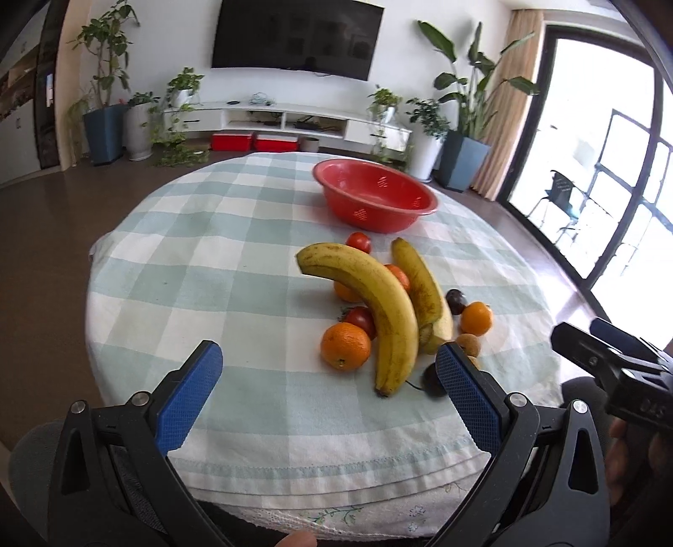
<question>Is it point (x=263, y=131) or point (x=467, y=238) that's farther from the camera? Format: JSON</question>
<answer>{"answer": "point (x=263, y=131)"}</answer>
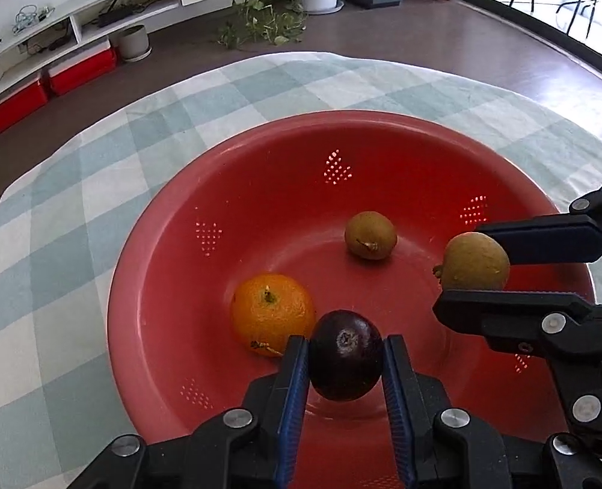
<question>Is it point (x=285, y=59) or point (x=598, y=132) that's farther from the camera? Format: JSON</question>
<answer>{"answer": "point (x=598, y=132)"}</answer>
